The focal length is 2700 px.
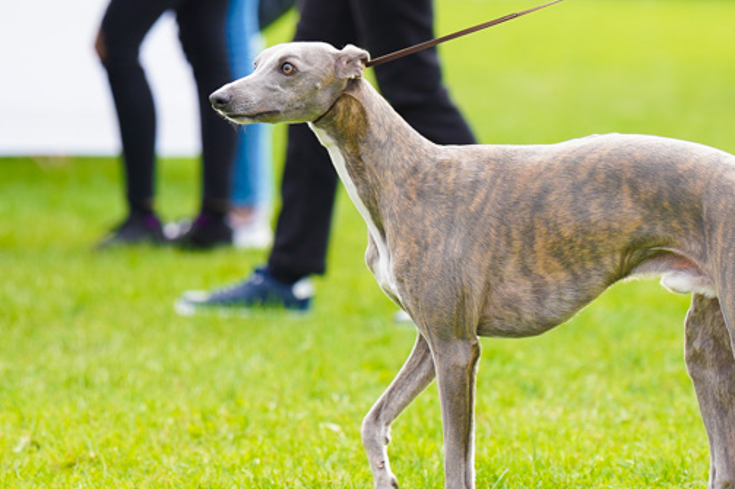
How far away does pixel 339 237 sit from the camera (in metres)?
13.7

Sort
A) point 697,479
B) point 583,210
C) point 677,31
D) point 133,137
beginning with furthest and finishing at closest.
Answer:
point 677,31 → point 133,137 → point 697,479 → point 583,210

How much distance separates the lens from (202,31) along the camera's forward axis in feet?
41.3

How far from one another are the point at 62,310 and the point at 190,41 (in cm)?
220

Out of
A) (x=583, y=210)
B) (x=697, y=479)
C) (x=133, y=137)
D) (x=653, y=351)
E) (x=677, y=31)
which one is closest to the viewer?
(x=583, y=210)

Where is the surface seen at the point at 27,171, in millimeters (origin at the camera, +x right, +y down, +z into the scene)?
(-2208, -474, 17576)

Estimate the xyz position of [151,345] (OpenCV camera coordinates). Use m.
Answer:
(-0.79, 0.37, 9.88)

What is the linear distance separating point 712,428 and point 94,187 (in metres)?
10.6

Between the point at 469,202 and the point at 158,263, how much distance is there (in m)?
6.65

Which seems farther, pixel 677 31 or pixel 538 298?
pixel 677 31

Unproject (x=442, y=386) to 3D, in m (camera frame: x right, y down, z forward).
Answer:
(0.16, 0.31, 5.95)

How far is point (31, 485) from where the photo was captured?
7076 millimetres

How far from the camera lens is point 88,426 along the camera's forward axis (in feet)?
26.5

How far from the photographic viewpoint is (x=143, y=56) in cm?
1516

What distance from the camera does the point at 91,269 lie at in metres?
12.2

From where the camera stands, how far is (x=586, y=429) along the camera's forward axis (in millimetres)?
7959

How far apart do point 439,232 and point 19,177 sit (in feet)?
37.8

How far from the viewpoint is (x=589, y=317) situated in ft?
35.0

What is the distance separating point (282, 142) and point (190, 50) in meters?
6.45

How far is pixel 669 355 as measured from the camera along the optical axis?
9.58 meters

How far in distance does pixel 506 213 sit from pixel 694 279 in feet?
1.46

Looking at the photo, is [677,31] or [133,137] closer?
[133,137]

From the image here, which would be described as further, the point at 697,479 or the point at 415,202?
the point at 697,479
